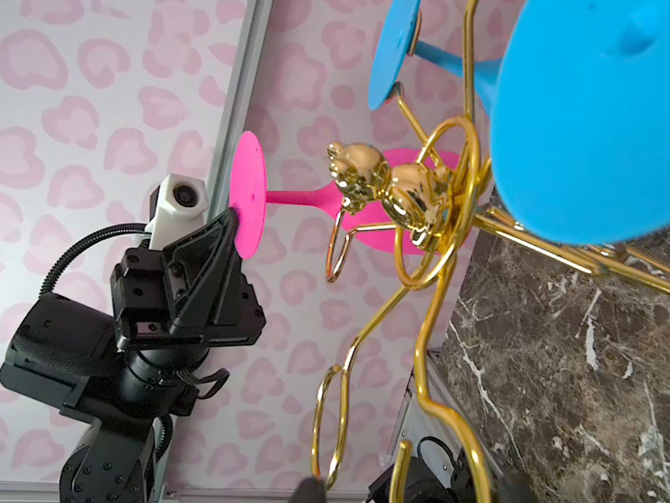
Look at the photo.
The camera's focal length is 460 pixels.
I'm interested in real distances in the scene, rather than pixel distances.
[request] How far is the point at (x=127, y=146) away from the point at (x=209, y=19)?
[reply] approximately 0.194 m
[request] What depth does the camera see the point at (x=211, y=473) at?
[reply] approximately 0.813 m
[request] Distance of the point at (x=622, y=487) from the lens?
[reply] approximately 0.370 m
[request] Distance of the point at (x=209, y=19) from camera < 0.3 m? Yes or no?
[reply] no
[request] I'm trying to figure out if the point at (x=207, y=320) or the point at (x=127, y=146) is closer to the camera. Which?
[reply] the point at (x=207, y=320)
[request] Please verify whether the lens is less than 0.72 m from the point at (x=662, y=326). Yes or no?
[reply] yes
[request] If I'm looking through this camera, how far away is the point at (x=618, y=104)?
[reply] approximately 0.071 m
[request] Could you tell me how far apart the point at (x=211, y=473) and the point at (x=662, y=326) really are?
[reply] approximately 0.723 m
